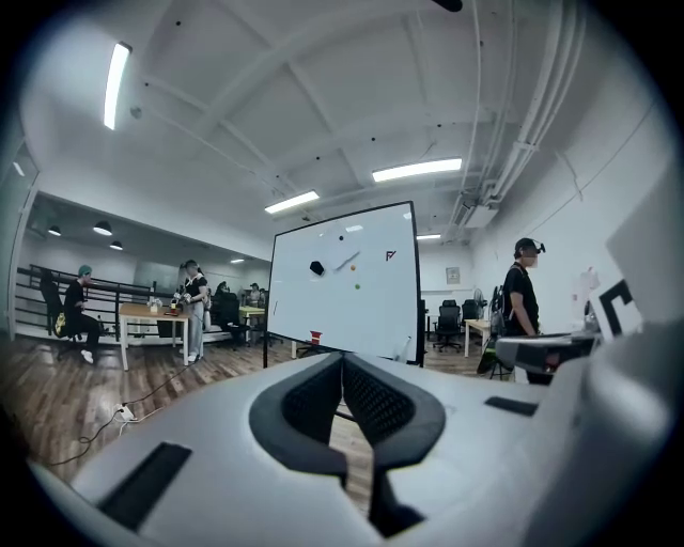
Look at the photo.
Question: How far does the black eraser at pixel (315,267) lie from the point of view of this shot? Round it. Don't use digits.
Answer: four feet

Question: Distance of the thin slanted stick at pixel (347,261) from the lens? Round it. Don't use digits.
Answer: three feet

Question: I need to know if the whiteboard at pixel (343,283) is closer than 1.6 feet to the camera.
Answer: no

